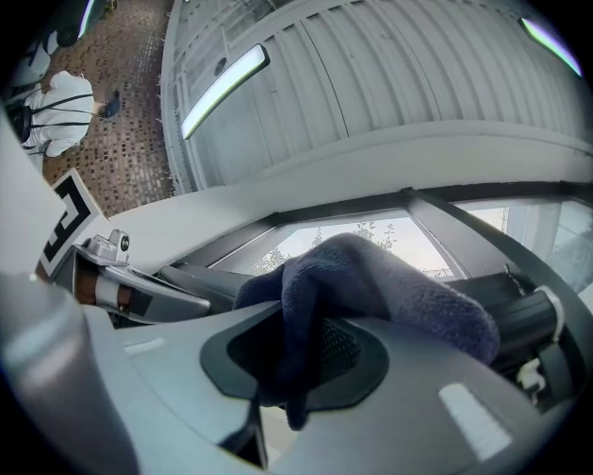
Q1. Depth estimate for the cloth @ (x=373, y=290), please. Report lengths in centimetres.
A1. 7.6cm.

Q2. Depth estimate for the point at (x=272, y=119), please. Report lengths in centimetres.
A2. 108.0cm.

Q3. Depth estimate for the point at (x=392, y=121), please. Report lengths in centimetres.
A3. 72.5cm.

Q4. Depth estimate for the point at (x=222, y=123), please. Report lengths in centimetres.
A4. 130.0cm.

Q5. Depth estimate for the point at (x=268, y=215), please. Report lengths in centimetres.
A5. 109.3cm.

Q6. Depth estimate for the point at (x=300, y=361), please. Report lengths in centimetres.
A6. 8.3cm.

